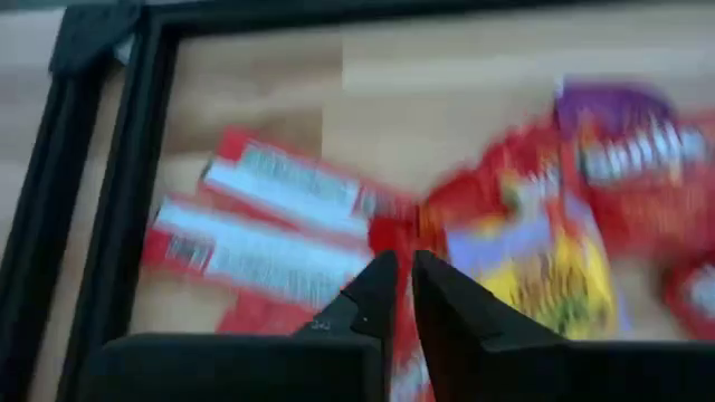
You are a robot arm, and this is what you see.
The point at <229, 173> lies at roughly twenty-five centimetres from the camera.
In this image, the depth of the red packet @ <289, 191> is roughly twenty-four centimetres.
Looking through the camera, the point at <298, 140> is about twenty-five centimetres away.
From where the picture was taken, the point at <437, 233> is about twenty centimetres away.
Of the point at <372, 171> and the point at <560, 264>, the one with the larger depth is the point at <372, 171>.
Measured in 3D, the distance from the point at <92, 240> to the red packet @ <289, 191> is thirteen centimetres.
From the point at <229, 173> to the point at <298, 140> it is five centimetres.
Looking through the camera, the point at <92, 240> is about twenty-two centimetres away.
